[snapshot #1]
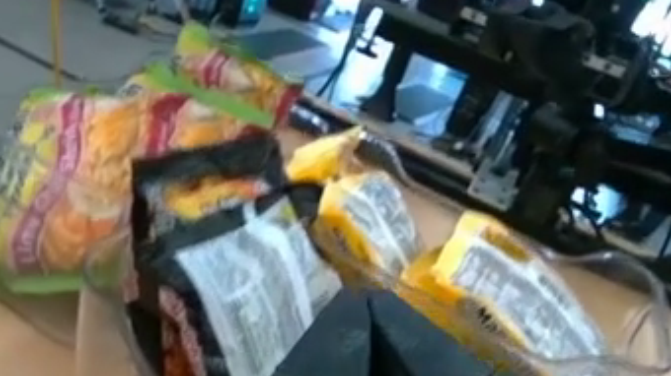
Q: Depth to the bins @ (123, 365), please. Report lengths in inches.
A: 11
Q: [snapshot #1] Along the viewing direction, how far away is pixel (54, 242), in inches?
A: 13
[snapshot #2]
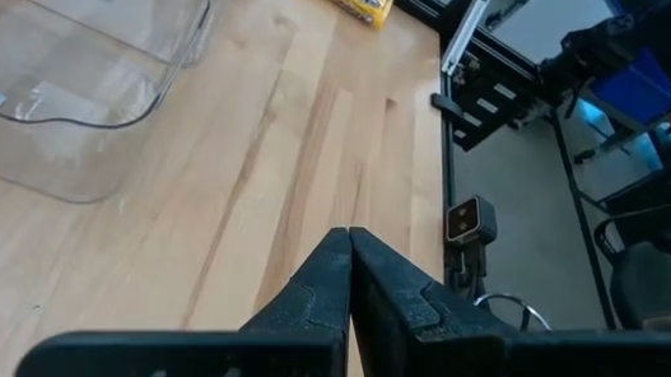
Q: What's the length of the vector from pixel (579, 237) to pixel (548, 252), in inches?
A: 13
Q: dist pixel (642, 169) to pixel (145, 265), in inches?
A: 146
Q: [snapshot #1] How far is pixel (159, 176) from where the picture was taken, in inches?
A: 11
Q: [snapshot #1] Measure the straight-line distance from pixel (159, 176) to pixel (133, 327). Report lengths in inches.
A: 3
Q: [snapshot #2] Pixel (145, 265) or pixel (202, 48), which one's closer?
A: pixel (145, 265)
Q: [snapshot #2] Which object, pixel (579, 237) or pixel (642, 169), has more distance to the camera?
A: pixel (642, 169)
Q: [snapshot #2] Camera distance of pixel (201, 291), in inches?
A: 12
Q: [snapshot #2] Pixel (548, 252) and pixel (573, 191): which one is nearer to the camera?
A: pixel (548, 252)
